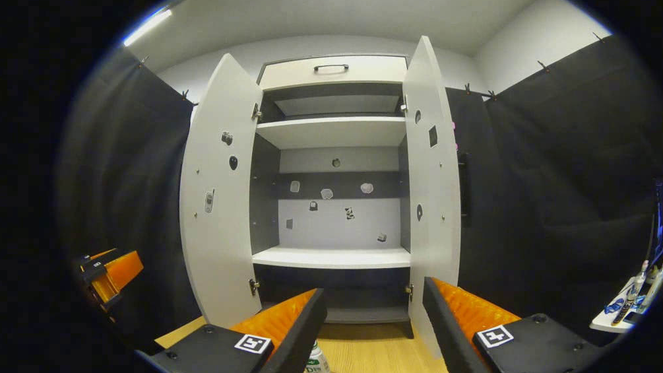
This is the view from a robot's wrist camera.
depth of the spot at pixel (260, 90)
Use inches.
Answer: about 25.4 in
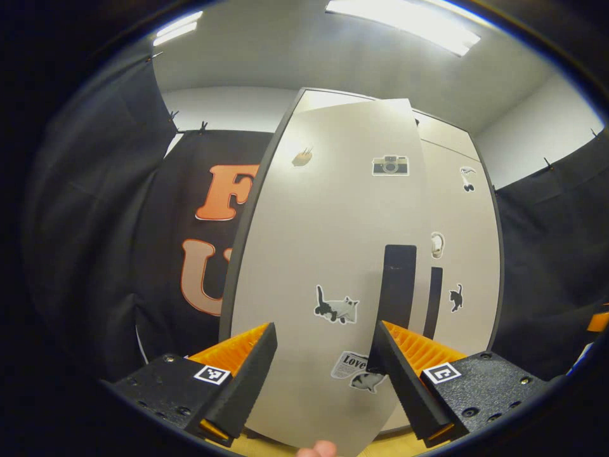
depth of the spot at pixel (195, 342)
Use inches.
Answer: about 25.2 in
